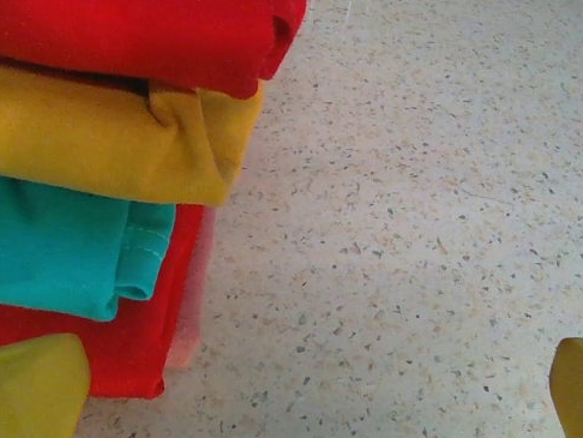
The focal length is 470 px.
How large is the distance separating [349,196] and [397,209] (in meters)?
0.024

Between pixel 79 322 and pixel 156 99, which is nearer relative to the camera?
pixel 156 99

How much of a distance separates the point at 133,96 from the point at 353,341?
12.0 cm

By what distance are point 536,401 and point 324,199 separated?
0.117 meters

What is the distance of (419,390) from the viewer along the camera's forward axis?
0.169m

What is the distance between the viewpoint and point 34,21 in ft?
0.280

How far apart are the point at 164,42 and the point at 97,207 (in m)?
0.050

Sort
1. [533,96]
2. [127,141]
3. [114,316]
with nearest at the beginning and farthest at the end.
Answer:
1. [127,141]
2. [114,316]
3. [533,96]

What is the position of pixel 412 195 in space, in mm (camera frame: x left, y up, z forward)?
(-59, 12, 227)

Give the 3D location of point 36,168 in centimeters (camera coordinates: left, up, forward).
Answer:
(5.1, 1.0, 9.5)

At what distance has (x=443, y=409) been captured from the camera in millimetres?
166

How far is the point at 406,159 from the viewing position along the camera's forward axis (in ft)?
0.795

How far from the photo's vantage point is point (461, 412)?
0.544ft

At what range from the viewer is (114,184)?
0.098 m

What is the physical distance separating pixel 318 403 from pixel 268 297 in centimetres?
4.4

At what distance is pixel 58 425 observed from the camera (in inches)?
3.51

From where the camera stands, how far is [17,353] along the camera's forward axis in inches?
3.35

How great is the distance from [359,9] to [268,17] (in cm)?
27.6

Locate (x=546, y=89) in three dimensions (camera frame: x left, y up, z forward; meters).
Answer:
(-0.172, 0.087, 0.302)

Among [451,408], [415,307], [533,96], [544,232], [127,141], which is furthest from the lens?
[533,96]

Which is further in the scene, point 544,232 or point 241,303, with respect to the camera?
point 544,232

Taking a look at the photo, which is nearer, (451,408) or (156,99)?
(156,99)

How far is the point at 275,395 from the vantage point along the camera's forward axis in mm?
162
